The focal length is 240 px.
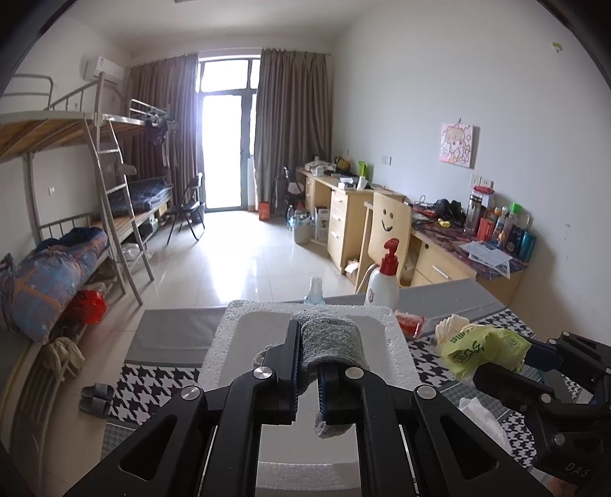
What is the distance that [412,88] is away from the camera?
56.21 inches

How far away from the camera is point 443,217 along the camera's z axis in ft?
3.99

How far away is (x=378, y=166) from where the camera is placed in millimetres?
2215

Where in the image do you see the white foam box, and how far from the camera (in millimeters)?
(229, 337), 192 millimeters

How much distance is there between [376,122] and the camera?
6.850 ft

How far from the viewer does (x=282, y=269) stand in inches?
84.61

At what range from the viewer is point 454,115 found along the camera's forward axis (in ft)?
3.73

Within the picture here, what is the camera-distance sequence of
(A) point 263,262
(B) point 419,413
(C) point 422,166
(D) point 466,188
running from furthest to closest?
(A) point 263,262
(C) point 422,166
(D) point 466,188
(B) point 419,413

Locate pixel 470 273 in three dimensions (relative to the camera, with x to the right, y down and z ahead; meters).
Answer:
(0.594, 0.025, 0.711)

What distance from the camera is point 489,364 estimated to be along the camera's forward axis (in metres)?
0.09

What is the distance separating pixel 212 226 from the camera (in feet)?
9.94

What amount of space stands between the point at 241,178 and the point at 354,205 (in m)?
2.39

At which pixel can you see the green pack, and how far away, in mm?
[477,350], 91 mm

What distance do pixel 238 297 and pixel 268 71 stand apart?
3.28 metres

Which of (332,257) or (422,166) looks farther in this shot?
(332,257)

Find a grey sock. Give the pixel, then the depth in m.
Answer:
(330, 340), 0.088 m

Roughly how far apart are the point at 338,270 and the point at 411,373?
200.5 centimetres

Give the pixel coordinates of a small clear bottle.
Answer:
(315, 293)

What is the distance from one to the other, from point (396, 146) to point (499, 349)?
222.8cm

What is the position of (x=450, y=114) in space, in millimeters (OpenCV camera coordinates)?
(1000, -1061, 1164)

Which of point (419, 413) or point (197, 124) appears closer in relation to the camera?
point (419, 413)
